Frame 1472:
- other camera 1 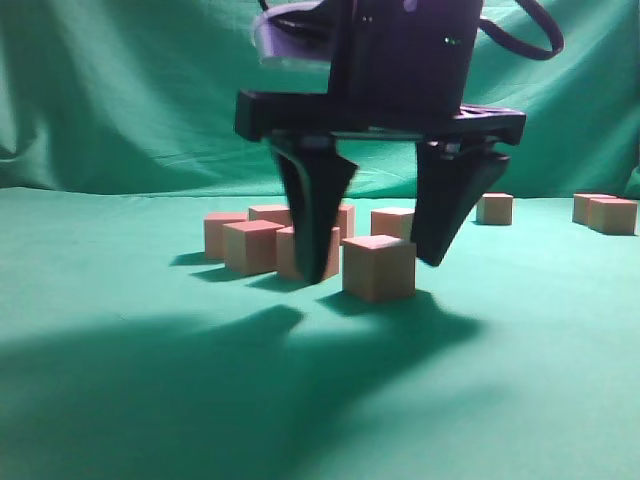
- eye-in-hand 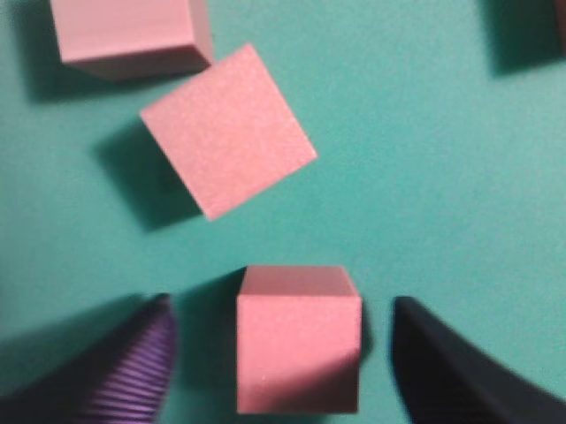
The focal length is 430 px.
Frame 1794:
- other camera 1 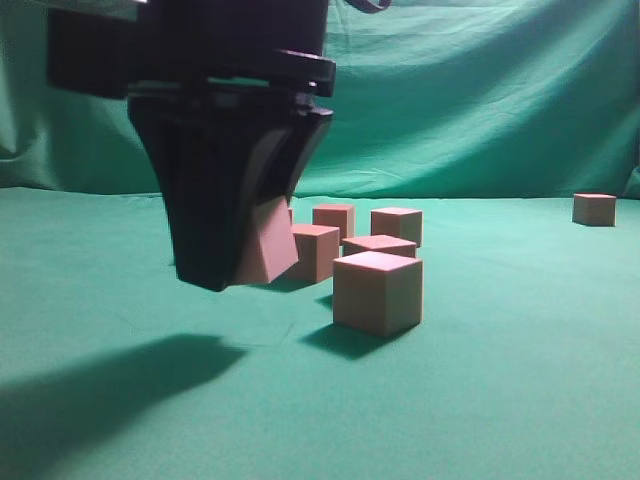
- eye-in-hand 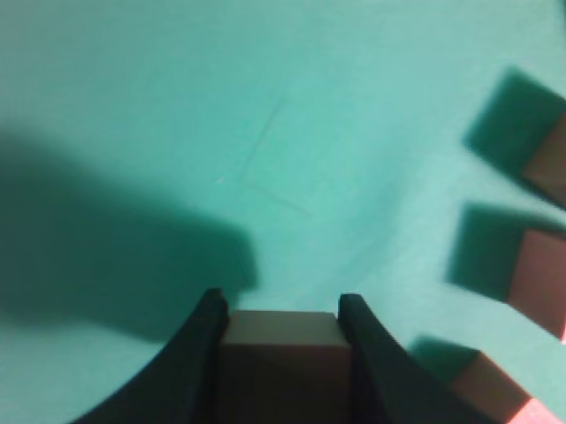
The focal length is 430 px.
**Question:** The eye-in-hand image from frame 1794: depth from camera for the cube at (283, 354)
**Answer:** Approximately 96 mm.

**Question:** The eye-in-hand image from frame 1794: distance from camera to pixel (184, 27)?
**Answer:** Depth: 137 mm.

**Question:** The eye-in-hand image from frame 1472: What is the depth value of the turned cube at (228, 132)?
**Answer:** Looks like 99 mm.

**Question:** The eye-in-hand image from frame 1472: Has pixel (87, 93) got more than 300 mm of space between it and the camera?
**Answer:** no

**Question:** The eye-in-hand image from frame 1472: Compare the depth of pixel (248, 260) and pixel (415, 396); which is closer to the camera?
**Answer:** That would be pixel (415, 396).

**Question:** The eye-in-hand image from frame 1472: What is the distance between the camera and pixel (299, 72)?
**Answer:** About 128 mm from the camera.

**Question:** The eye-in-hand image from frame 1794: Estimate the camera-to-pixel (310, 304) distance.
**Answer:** It's about 155 mm away.

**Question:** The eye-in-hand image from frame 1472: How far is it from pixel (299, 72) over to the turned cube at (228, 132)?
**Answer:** Around 40 mm.

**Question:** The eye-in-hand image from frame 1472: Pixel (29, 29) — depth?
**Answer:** Roughly 126 mm.

